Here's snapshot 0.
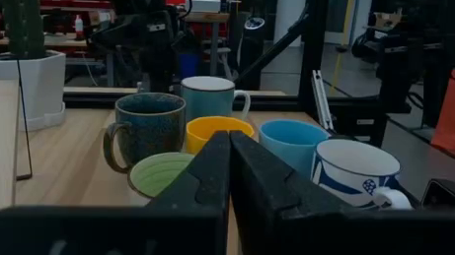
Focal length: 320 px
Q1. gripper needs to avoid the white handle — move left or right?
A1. left

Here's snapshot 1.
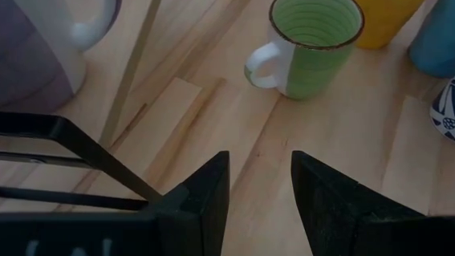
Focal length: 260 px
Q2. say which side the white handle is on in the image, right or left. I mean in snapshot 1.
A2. left

